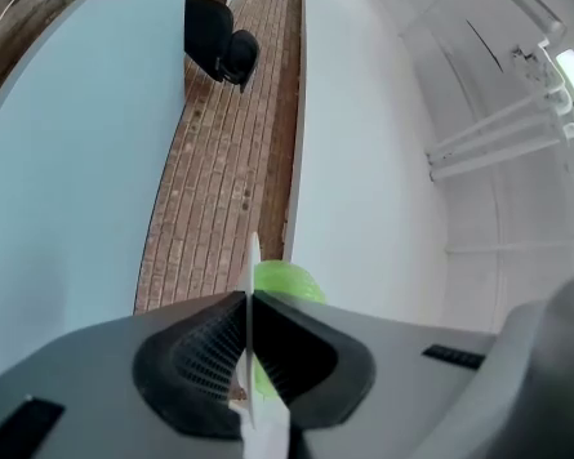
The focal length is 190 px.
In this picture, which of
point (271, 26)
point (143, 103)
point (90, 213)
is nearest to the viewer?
point (90, 213)

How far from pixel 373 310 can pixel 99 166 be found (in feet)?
4.517

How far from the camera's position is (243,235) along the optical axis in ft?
3.078

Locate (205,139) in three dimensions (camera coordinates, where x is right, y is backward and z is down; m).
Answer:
(-0.406, -0.860, -0.457)

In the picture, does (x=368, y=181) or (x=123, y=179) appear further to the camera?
(x=368, y=181)

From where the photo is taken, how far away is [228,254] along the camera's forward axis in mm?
903

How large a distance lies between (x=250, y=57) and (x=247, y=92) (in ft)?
1.373

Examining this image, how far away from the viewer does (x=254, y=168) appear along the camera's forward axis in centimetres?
98.0

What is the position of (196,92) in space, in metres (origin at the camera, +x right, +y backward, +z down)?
(-0.481, -0.833, -0.765)

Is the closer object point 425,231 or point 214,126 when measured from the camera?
point 214,126

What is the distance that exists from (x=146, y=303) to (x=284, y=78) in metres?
1.580

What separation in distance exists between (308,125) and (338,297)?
92.8 centimetres

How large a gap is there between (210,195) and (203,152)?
22.7 cm

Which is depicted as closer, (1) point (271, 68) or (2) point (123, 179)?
(2) point (123, 179)

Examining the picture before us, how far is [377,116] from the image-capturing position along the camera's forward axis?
1.285m

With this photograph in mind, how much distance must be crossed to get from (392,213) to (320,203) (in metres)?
0.593

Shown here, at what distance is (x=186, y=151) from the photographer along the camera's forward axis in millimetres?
814

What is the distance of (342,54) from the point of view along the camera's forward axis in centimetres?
121.5

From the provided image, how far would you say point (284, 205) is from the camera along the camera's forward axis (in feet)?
3.438

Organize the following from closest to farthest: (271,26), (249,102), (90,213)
(90,213) < (249,102) < (271,26)

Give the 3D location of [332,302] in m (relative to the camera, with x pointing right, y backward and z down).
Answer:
(0.233, -0.991, 0.370)

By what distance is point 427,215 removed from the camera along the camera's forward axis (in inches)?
58.28

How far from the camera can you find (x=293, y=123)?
110.8 centimetres
